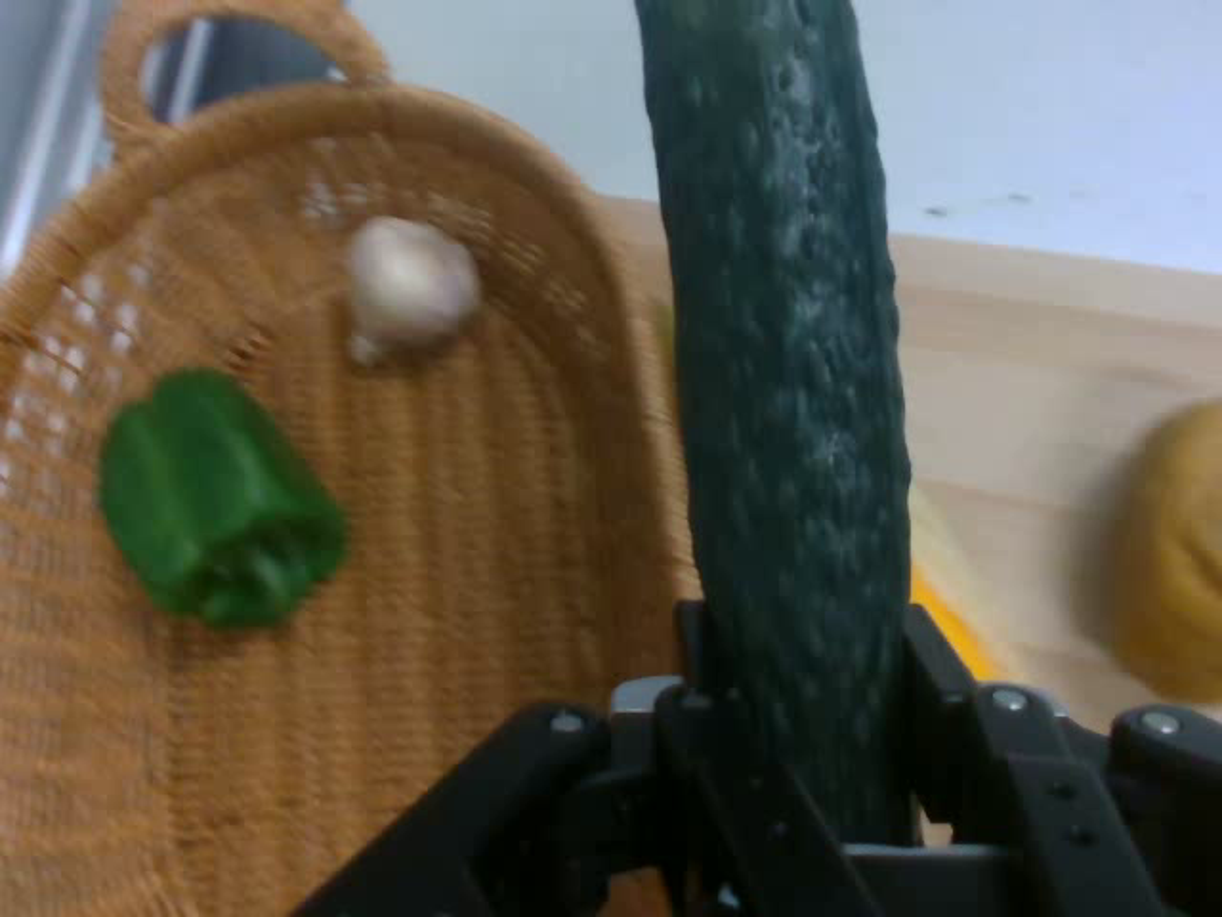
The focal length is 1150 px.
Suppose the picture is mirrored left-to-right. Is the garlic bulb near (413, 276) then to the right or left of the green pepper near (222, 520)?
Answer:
left
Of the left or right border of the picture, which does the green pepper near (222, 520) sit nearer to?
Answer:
left
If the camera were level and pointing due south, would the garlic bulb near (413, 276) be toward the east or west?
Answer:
east
